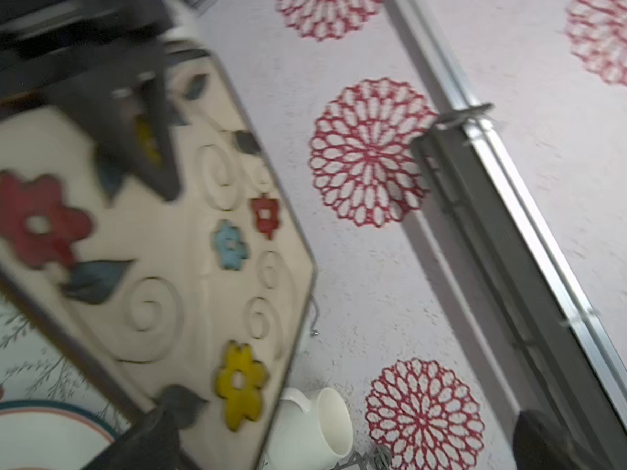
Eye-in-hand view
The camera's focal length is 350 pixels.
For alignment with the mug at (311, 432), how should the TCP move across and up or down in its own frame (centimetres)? 4.7 to the left, 31.1 down
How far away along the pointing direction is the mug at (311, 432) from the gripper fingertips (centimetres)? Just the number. 22.1
